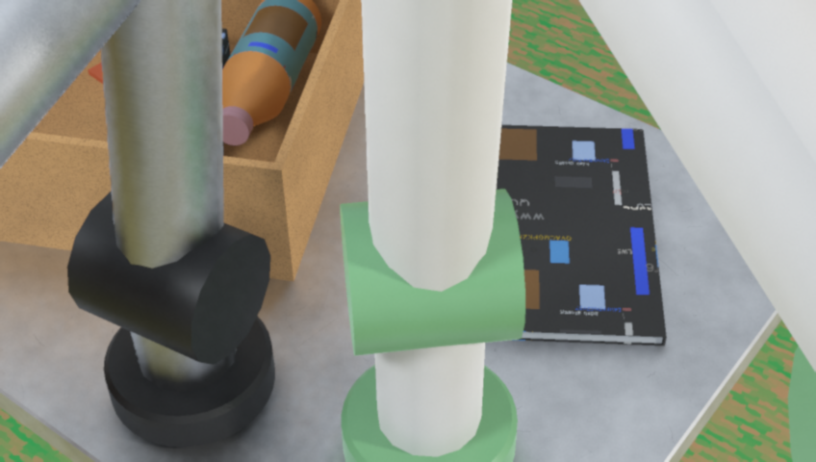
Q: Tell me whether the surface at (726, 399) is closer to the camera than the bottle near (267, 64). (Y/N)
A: N.
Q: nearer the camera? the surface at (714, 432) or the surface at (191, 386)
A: The surface at (191, 386).
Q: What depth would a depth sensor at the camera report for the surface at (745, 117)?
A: 40.8 centimeters.
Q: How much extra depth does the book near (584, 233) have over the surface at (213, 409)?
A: 15.2 centimeters.
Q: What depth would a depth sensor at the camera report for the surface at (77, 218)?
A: 100.9 centimeters.
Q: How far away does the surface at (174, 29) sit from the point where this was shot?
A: 71.2 centimeters.
